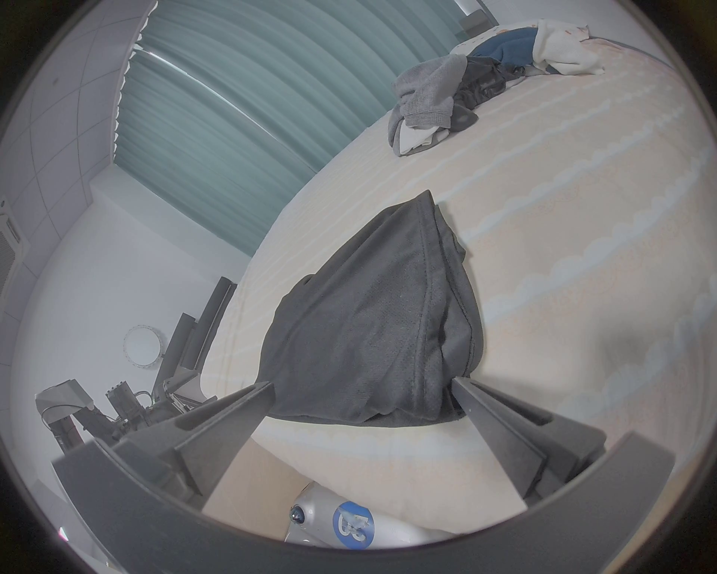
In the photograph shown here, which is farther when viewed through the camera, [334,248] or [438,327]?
[334,248]

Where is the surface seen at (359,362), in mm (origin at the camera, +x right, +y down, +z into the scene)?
(1, 55, 138)

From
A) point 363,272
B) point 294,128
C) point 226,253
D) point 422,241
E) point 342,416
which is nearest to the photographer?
point 342,416

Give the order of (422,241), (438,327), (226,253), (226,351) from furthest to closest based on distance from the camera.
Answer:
(226,253) > (226,351) > (422,241) > (438,327)

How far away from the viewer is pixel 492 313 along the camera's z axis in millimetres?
114

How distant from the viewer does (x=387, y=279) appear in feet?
0.543

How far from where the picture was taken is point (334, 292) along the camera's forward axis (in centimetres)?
21.3

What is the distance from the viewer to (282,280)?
1.525 feet

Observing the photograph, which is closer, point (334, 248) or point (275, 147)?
point (334, 248)

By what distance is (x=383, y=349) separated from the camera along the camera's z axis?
12.9 centimetres

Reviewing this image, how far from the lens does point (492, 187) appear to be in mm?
159

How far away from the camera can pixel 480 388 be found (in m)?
0.072

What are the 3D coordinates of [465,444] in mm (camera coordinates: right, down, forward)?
(62, 90, 84)

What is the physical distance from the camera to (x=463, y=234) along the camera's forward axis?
0.531 feet

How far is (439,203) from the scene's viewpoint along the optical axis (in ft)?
0.674

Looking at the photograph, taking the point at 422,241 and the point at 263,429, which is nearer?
the point at 422,241

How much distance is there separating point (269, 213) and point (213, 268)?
105.0cm

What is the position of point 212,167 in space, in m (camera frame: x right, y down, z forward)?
(-1.454, -1.194, 1.459)

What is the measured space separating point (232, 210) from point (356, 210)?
2234 mm

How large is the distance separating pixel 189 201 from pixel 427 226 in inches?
110.53

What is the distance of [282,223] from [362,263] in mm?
1025

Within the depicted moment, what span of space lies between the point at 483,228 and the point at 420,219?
0.058m

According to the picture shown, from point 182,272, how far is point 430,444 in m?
2.934
